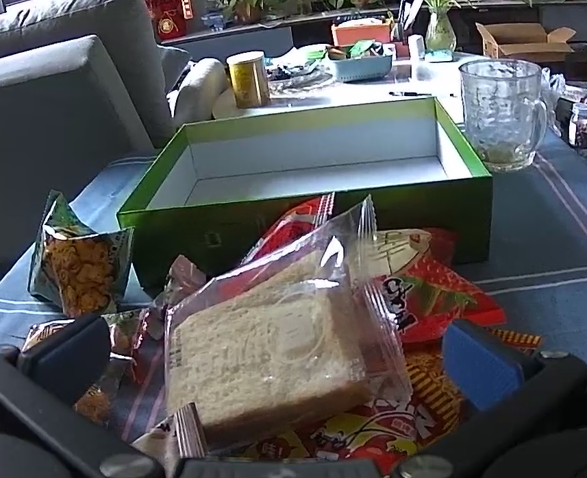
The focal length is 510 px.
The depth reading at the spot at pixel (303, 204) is 0.337 m.
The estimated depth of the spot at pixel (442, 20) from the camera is 1.282 m.
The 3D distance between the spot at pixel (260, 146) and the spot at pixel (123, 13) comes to 0.363 m.
